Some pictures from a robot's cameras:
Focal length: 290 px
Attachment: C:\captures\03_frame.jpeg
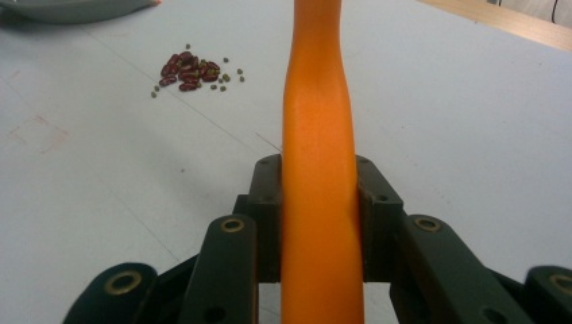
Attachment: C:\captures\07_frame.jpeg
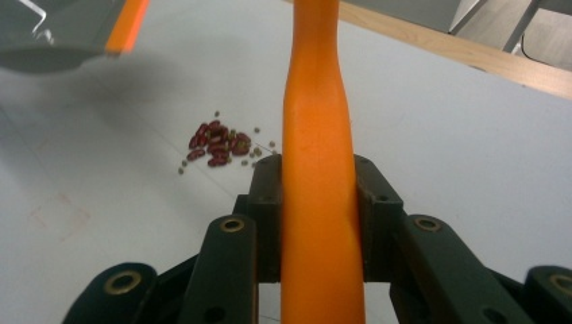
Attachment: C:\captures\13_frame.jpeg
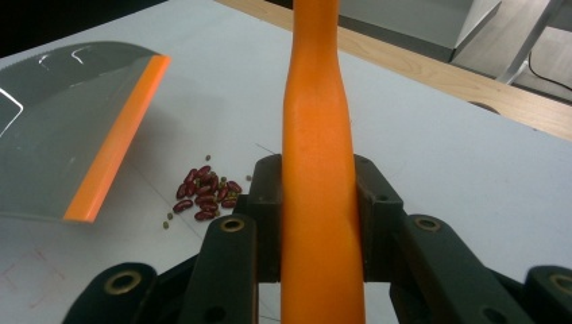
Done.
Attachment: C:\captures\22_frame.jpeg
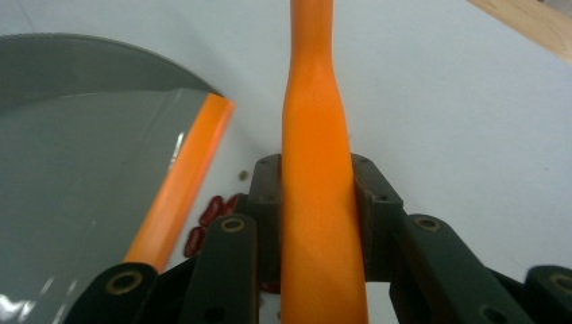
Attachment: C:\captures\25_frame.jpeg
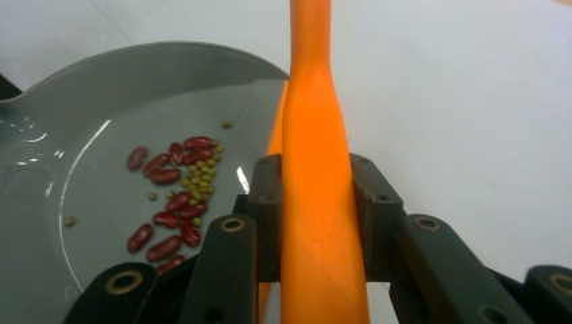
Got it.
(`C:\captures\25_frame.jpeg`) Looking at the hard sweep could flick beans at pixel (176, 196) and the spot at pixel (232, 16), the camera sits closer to the hard sweep could flick beans at pixel (176, 196).
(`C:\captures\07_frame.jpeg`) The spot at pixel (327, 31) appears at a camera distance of 11.3 centimeters.
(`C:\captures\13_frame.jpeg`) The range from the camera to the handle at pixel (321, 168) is 8.9 centimeters.
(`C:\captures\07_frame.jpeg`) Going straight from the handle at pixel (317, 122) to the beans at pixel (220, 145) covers 18.0 centimeters.
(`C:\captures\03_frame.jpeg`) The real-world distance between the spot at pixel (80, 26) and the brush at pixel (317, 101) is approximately 35.8 centimeters.
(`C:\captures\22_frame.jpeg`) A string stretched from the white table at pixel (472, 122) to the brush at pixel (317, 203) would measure 15.6 centimeters.
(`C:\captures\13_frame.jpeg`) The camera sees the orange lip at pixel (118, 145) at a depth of 20.0 centimeters.
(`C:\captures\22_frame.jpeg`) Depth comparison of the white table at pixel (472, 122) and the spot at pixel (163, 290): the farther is the white table at pixel (472, 122).
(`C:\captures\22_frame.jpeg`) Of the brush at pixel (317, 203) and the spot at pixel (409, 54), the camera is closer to the brush at pixel (317, 203).
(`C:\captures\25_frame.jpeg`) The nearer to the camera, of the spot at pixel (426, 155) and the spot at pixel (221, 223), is the spot at pixel (221, 223).
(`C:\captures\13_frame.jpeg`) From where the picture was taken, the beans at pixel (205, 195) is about 24.6 centimeters away.
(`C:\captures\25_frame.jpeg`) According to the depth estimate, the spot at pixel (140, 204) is 16.3 centimeters from the camera.
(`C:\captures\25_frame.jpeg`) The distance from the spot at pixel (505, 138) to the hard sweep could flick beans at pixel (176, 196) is 20.2 centimeters.
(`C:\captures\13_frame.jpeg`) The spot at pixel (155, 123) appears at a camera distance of 31.4 centimeters.
